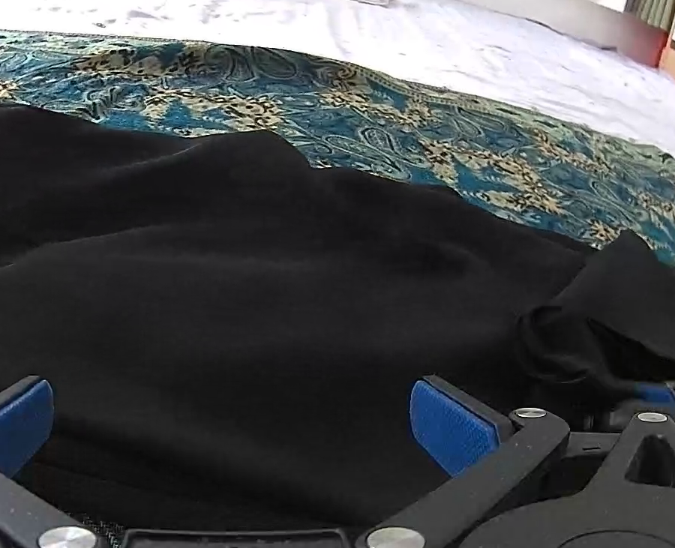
**Question:** Give the depth of pixel <118, 520> relative to the camera. A rough figure will do.
**Answer:** 6 inches.

**Question:** Depth reading at pixel <217, 303>? A rough figure will do.
**Answer:** 9 inches.

**Question:** How far away from the viewer does pixel <454, 286> sit? A rough figure will do.
**Answer:** 11 inches.

**Question:** What's the depth to pixel <259, 43>? A rough figure will do.
**Answer:** 26 inches.

**Question:** how far away is pixel <421, 131> from the camera in this shot
A rough figure will do.
**Answer:** 19 inches.

**Question:** I'd like the distance from the camera to pixel <388, 446>. A rough figure will do.
**Answer:** 7 inches.

**Question:** How far does the camera sit from pixel <636, 193>? A rough figure will do.
**Answer:** 20 inches.

